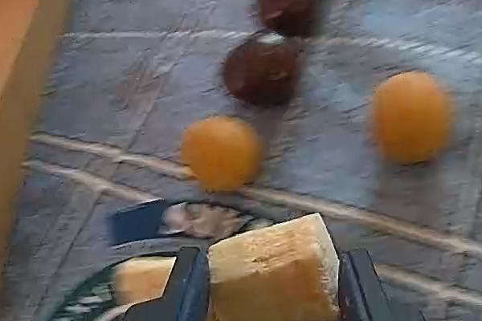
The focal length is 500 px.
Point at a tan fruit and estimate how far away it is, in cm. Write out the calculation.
Location: (410, 106)
Edge pixels: (412, 71), (412, 162)
Size in the image = 162 - 71 = 91 px
Actual size ≈ 2.8 cm
Distance = focal length · actual size / size in the image = 500 · 2.8 / 91 = 15.4 cm
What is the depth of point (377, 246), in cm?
14.2
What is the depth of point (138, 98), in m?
0.221
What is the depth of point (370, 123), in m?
0.153
